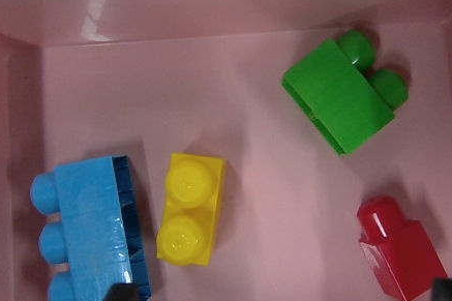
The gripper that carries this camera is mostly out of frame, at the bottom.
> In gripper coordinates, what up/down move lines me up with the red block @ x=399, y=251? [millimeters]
34 mm down
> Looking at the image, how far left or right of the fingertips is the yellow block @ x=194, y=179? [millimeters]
41 mm to the left
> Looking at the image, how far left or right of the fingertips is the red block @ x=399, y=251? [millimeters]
78 mm to the right
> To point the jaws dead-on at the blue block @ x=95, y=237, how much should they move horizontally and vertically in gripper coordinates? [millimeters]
103 mm to the left, 29 mm down
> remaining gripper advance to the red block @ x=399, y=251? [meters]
Approximately 0.120 m
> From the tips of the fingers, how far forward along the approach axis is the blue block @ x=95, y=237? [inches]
Approximately 5.0 in
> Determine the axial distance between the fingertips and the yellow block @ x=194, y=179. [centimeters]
Approximately 11.4 cm
